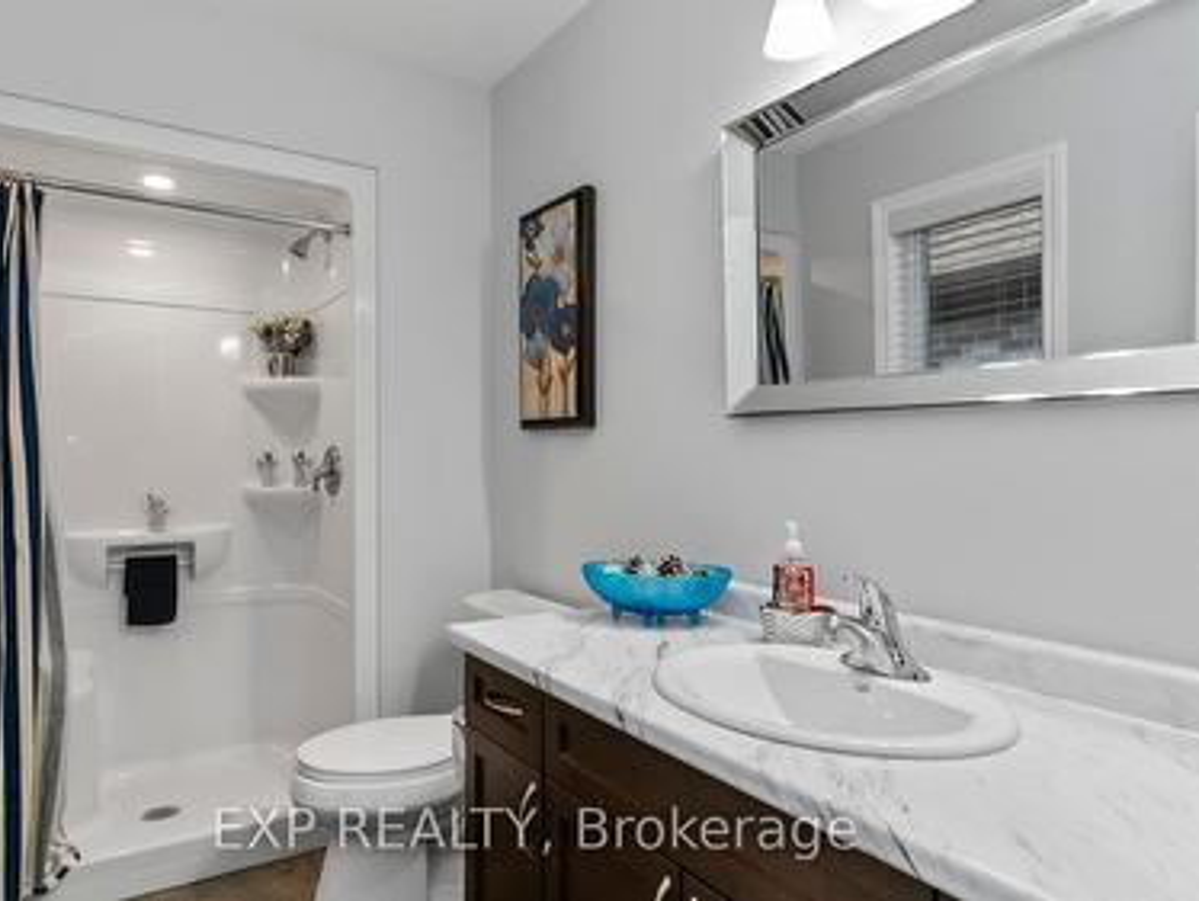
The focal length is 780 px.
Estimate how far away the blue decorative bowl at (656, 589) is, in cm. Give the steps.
Edges: (580, 576), (732, 581)
True span ~ 30.5 cm
Apparent span = sqrt((732 - 580)**2 + (581 - 576)**2) = 152 px
Distance = focal length * true span / apparent span = 780 * 30.5 / 152 = 156.5 cm
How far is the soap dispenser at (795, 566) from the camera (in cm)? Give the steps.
Edges: (797, 522), (789, 611)
True span ~ 16.5 cm
Apparent span = sqrt((797 - 789)**2 + (611 - 522)**2) = 89 px
Distance = focal length * true span / apparent span = 780 * 16.5 / 89 = 144.6 cm
